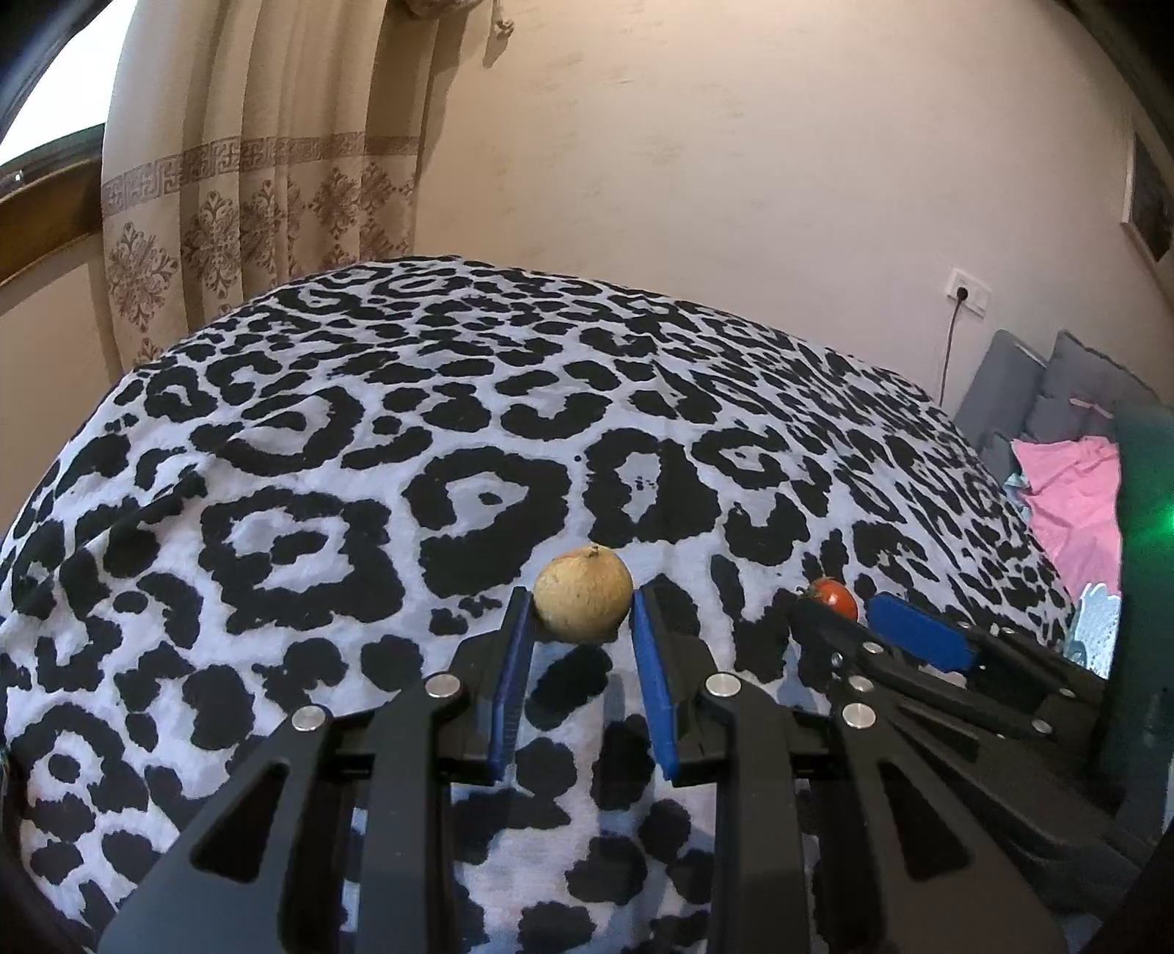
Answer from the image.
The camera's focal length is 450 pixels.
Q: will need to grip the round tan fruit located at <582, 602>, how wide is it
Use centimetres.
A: 2.5 cm
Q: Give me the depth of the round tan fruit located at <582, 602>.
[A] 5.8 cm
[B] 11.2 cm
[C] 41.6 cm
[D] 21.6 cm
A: [B] 11.2 cm
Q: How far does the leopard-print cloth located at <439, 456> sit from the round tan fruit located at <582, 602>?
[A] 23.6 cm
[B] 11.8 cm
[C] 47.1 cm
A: [B] 11.8 cm
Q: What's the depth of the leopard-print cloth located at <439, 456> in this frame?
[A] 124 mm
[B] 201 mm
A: [B] 201 mm
